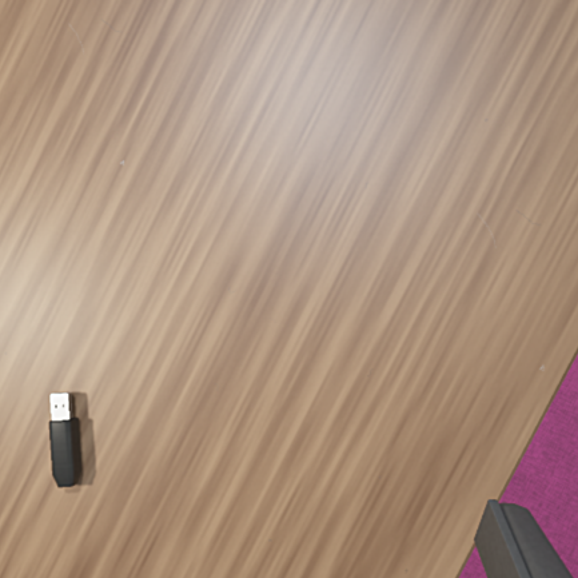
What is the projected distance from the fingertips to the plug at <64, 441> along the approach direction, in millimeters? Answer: 148mm
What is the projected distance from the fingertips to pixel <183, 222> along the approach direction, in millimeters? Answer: 208mm
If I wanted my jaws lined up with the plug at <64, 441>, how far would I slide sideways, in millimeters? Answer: left 76mm
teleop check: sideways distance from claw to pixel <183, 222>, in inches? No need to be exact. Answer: left 1in
